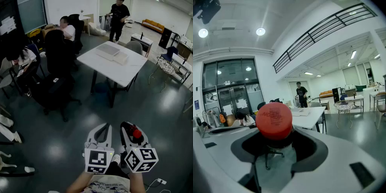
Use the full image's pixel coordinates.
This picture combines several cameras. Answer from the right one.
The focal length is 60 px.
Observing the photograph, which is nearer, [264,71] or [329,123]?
[329,123]

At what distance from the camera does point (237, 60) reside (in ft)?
8.52

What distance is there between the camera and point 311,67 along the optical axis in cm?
372.0

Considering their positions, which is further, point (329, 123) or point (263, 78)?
point (263, 78)

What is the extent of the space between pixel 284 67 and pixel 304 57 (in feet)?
4.12

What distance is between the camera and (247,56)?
9.565ft

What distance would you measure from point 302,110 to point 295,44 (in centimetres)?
322.9

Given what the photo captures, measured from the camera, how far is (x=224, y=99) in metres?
1.97

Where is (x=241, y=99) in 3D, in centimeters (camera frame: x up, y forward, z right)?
(-12.1, 261.5, -255.5)

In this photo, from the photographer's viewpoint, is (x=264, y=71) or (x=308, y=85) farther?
(x=308, y=85)

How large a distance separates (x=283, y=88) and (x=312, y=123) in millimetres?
3899

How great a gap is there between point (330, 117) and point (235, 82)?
15.479ft

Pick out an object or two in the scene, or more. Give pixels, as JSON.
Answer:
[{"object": "small bottle", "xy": [274, 120]}]

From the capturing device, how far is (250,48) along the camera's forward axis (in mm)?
2662

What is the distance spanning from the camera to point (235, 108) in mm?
2273

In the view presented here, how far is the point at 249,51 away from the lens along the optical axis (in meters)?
2.79

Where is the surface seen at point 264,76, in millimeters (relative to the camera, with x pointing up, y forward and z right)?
(1293, 3493, -1541)

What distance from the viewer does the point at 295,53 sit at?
8.706 ft
